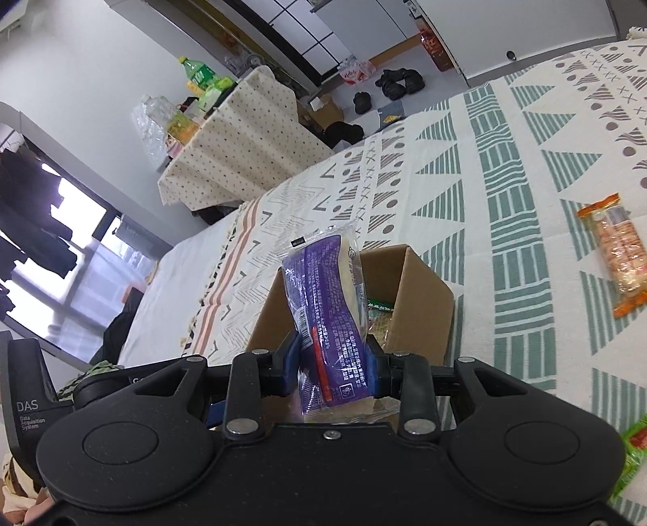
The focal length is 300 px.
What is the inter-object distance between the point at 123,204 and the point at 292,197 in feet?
4.811

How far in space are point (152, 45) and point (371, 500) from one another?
1987 millimetres

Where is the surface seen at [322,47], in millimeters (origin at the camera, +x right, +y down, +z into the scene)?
(-97, -2299, 2566)

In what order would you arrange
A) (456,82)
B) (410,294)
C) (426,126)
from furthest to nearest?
1. (456,82)
2. (426,126)
3. (410,294)

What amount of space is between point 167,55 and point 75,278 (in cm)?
206.7

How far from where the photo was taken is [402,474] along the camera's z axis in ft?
0.141

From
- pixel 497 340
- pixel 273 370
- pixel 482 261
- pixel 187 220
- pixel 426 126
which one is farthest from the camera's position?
pixel 187 220

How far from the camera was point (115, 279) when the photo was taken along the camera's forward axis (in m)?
2.321

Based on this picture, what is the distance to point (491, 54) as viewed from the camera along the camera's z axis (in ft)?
3.291

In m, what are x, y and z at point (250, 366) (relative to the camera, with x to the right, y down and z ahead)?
(-0.025, 0.030, 0.085)

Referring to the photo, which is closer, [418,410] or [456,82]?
[418,410]

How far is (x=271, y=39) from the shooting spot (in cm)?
250.6

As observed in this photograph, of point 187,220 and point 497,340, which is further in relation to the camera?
point 187,220

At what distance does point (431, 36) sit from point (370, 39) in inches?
39.34

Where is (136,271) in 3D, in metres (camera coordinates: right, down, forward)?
(-1.893, 0.053, 2.479)

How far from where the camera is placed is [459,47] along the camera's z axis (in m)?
1.036

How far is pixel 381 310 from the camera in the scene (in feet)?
0.952

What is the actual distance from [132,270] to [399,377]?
10.055 ft

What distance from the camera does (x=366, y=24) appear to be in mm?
1896

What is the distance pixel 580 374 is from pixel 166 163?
1951 mm

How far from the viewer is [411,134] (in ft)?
1.560

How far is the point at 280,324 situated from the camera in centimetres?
30.0
